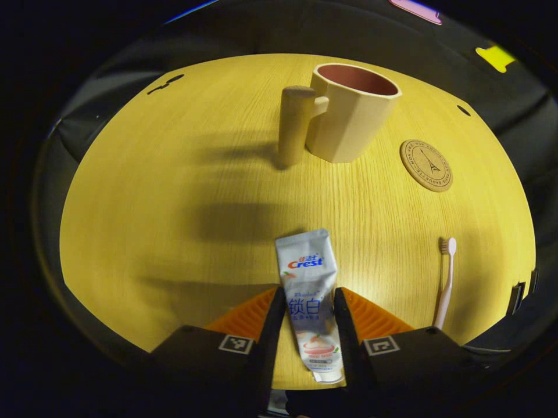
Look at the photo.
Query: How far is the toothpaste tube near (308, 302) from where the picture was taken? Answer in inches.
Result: 4.5in
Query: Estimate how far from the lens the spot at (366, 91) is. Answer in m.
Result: 0.138m
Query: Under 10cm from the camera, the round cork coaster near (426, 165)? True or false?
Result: False
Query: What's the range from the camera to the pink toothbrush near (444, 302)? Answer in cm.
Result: 11.3cm
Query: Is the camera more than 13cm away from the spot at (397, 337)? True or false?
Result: False
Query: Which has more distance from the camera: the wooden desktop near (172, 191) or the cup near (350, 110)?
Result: The wooden desktop
